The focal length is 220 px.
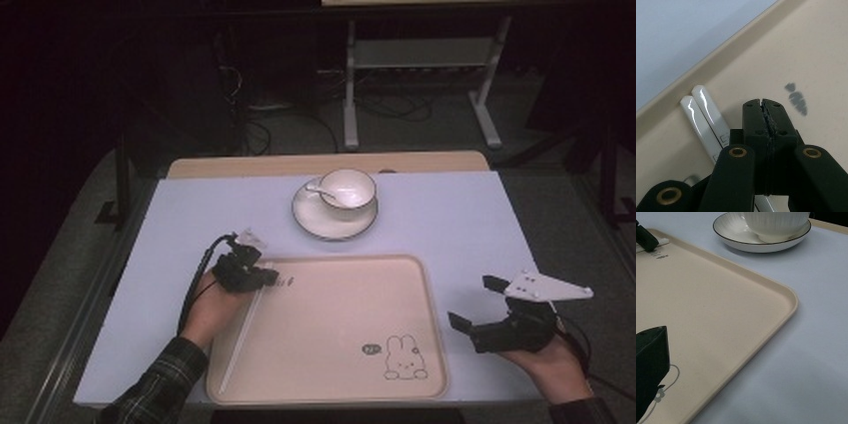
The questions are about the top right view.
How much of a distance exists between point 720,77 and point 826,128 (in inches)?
2.65

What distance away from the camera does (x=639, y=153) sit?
0.109m

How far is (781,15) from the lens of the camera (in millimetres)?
141

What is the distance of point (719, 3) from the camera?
5.83 inches

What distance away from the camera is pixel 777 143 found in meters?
0.076

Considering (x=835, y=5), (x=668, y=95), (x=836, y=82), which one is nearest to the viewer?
(x=668, y=95)

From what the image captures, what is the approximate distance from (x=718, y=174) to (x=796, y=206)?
30mm

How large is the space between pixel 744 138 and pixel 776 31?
0.090 m

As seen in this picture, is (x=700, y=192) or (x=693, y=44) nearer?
(x=700, y=192)

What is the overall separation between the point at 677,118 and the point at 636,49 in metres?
0.053

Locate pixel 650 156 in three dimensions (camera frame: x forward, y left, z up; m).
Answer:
(0.109, 0.046, -0.025)

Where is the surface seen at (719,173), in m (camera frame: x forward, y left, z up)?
(0.061, 0.006, -0.019)

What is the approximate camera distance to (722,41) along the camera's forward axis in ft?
0.453

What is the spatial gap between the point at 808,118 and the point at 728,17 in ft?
0.276

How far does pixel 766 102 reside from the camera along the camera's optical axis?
0.098m

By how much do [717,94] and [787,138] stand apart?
0.059 meters

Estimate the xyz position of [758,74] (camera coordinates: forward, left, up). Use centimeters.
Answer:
(13.0, -1.0, 1.9)

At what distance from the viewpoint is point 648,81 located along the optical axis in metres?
0.125

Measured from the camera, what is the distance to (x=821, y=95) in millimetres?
129

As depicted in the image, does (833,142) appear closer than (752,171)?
No

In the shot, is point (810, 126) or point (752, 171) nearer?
point (752, 171)

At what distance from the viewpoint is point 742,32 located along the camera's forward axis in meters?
0.127

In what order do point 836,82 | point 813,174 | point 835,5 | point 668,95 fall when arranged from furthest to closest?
point 835,5 > point 836,82 > point 668,95 > point 813,174
